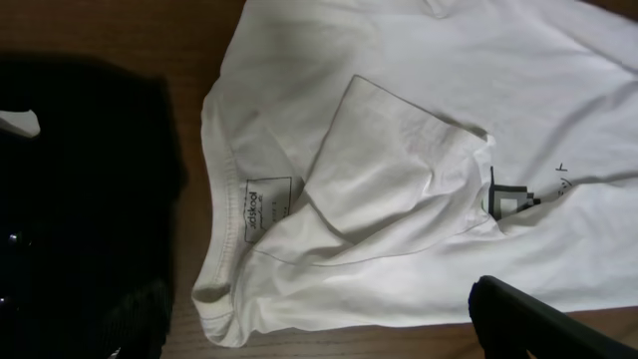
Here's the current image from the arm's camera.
Question: Looking through the gripper camera, what's the vertical distance between the gripper's aim line and the white garment at [516, 68]? Round it.
Answer: Just 0.03 m up.

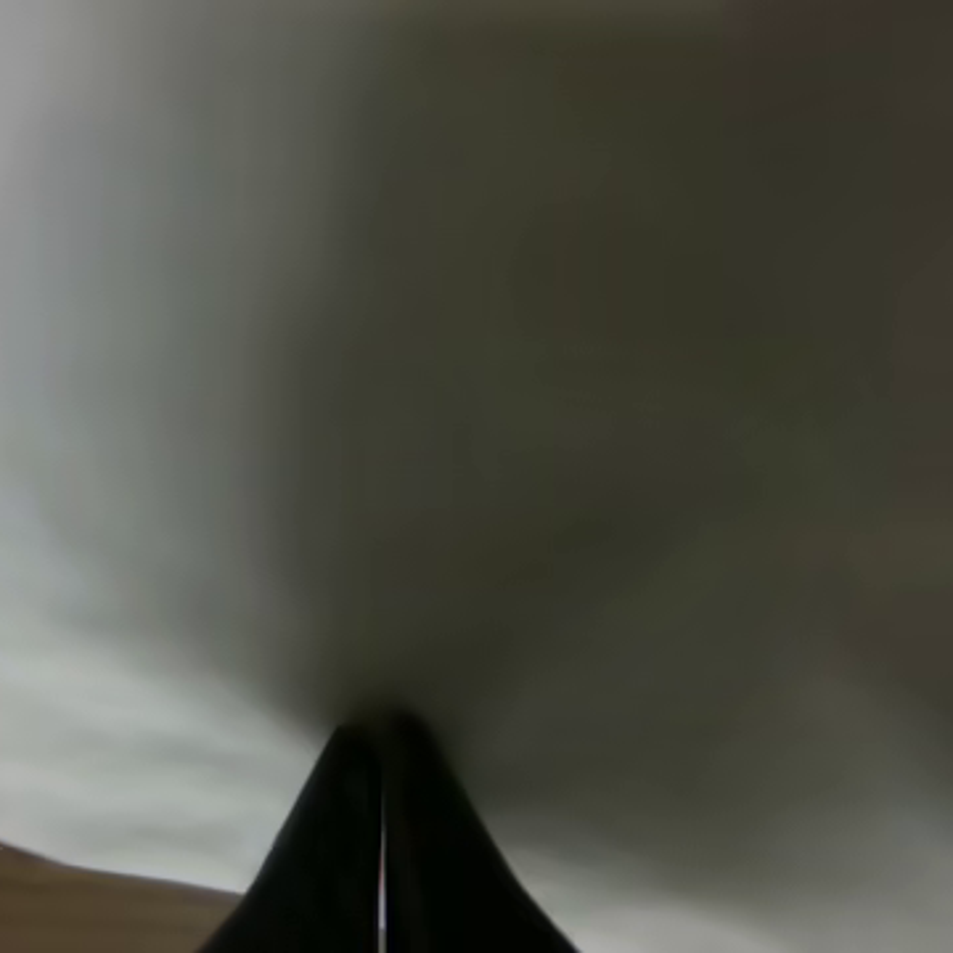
Question: Looking through the gripper camera, what's the vertical distance between the gripper's aim line and the cloth at [199, 374]? Round it.
Answer: Just 0.04 m up.

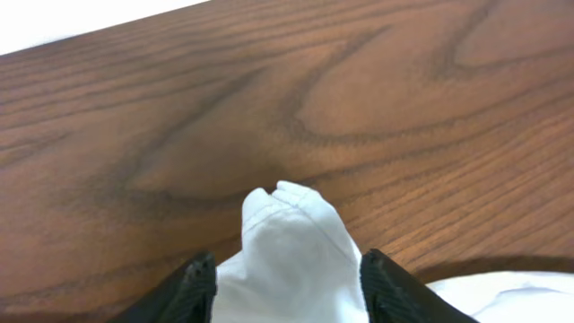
Question: Looking through the gripper camera, what's the vertical distance between the gripper's aim line and the cloth at [288, 282]? Round it.
Answer: Just 0.02 m down.

